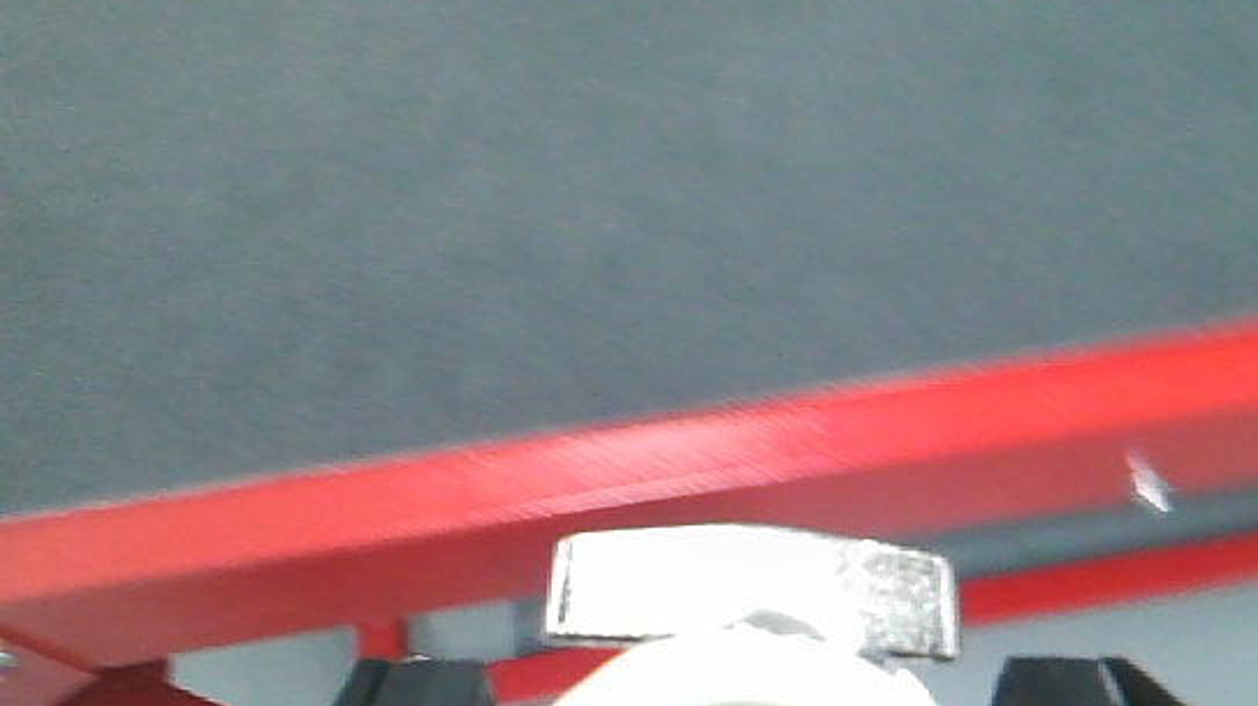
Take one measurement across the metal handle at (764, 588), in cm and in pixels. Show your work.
Actual span ≈ 4.2 cm
Opposite edges: (550, 580), (958, 597)
Span in pixels = √((958 − 550)² + (597 − 580)²) = 408 px
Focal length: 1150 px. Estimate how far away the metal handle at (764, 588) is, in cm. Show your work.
Distance from the camera = focal length × actual span / span in pixels = 1150 × 4.2 / 408 = 11.8 cm
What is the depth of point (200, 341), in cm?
45.4
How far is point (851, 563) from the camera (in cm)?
11.9
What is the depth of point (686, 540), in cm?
12.0
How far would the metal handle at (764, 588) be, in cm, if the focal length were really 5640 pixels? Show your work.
Distance from the camera = focal length × actual span / span in pixels = 5640 × 4.2 / 408 = 58.1 cm
